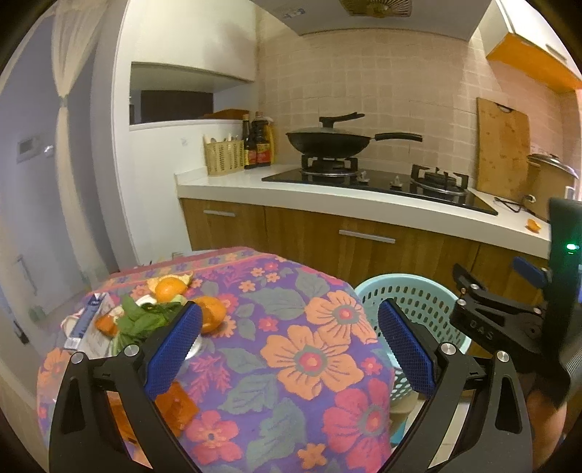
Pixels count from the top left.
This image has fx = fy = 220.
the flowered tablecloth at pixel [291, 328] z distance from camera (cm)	29.3
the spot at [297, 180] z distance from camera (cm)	65.0
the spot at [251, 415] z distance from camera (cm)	17.7
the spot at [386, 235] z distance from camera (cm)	50.9
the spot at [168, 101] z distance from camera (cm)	90.5
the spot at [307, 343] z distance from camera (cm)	26.7
